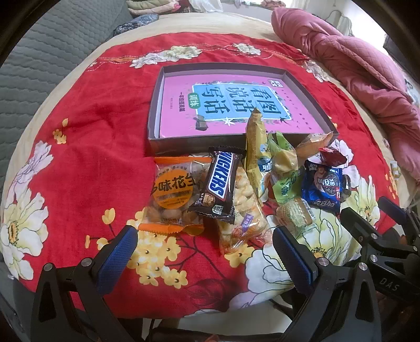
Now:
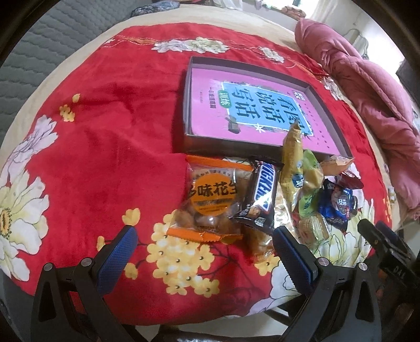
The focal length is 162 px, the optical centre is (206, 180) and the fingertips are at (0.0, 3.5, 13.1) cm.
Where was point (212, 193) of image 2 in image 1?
[170, 187]
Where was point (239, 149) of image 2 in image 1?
[207, 144]
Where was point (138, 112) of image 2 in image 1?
[118, 127]
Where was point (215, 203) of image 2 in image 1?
[175, 196]
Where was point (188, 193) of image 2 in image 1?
[152, 190]
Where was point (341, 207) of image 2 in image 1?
[328, 188]
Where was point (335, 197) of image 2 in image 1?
[319, 178]
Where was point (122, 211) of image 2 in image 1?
[102, 212]
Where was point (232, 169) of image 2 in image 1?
[189, 163]
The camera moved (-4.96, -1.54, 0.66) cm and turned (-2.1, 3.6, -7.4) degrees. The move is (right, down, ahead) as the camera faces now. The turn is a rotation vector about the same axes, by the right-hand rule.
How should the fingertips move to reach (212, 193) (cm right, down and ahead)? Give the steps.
Same point in image 1: (170, 187)
Lens distortion: small
With the camera's turn undone = (170, 187) rotated by (2.1, -3.6, 7.4) degrees = (159, 176)
Shift in x = 159 − 212 = -53 px
Pixels from centre = 159 − 206 = -47 px
Depth = (focal length × move right − pixels from centre × move ahead) ÷ shift = (162 × (-4.96) − (-47) × 0.66) ÷ (-53) = (-803.52 − (-31.02)) ÷ (-53) = -772.5 ÷ (-53) = 14.6 cm
Right of the camera = (x − centre x) × depth ÷ focal length = (212 − 206) × 14.6 ÷ 162 = 0.5 cm
Down from the camera = (y − centre y) × depth ÷ focal length = (193 − 180) × 14.6 ÷ 162 = 1.2 cm
From the fingertips = (right, down, depth) − fingertips = (0.5, 1.2, 14.6) − (0.0, 3.5, 13.1) = (0.5, -2.3, 1.5) cm
Is that point where the fingertips would close? no
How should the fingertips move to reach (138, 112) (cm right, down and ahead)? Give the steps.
Same point in image 1: (118, 127)
Lens distortion: too large to triangulate
Depth ≈ 20.9 cm
Right of the camera ≈ -10.0 cm
Down from the camera ≈ -9.9 cm
From the fingertips = (right, down, depth) − fingertips = (-10.0, -9.9, 20.9) − (0.0, 3.5, 13.1) = (-10.0, -13.4, 7.8) cm
Is that point where the fingertips would close? no
